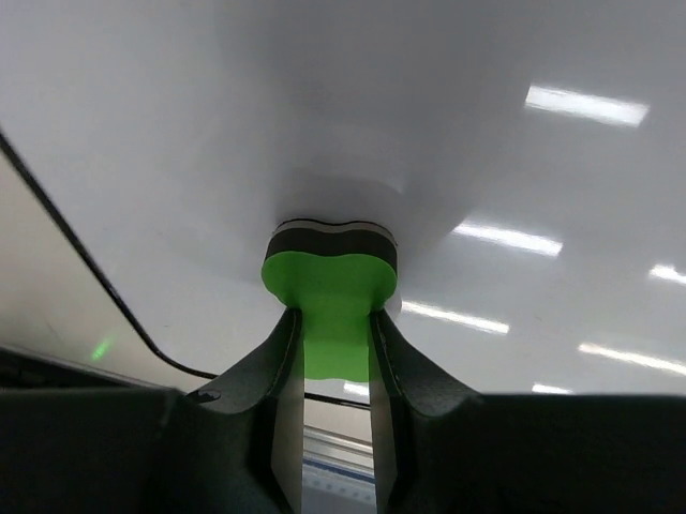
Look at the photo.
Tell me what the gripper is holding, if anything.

It is holding a green and black object that looks like an eraser.

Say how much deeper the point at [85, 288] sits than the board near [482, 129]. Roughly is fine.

110 millimeters

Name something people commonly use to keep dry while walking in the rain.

An umbrella

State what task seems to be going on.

The robot seems to be wiping a whiteboard.

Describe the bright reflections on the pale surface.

Several white streaks of glare

